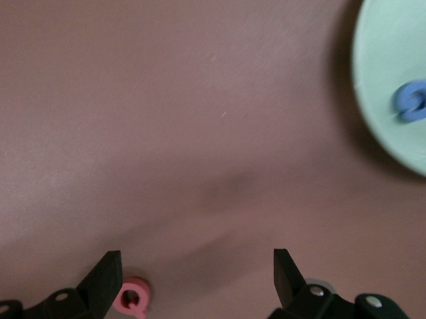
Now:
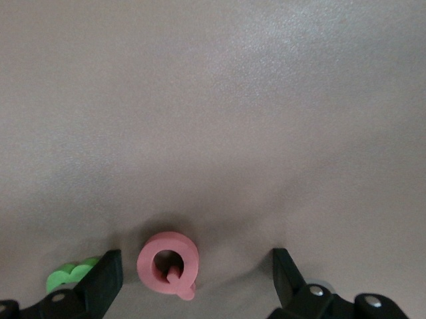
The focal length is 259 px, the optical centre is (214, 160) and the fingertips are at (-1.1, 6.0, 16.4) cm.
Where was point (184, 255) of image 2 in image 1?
[140, 293]
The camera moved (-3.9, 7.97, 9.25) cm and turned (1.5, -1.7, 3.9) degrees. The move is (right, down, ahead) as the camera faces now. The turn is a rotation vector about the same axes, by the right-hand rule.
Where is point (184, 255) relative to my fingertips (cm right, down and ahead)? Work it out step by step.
Same point in image 1: (140, 293)
Lens distortion: small
Without the rotation = (140, 293) rotated by (-1.5, 1.7, -3.9) degrees = (157, 305)
Shift in y = 305 - 255 = 50 px
Pixels from centre = 305 - 160 = 145 px
Depth = (focal length × move down - pixels from centre × move ahead) / shift = (259 × 7.97 - 145 × 9.25) / 50 = (2064.23 - 1341.25) / 50 = 722.98 / 50 = 14.5 cm
Right of the camera = (x - centre x) × depth / focal length = (184 - 214) × 14.5 / 259 = -1.7 cm
Down from the camera = (y - centre y) × depth / focal length = (255 - 160) × 14.5 / 259 = 5.3 cm
From the fingertips = (right, down, depth) - fingertips = (-1.7, 5.3, 14.5) - (-1.1, 6.0, 16.4) = (-0.6, -0.7, -1.9) cm
Would the fingertips close on that exact spot? yes
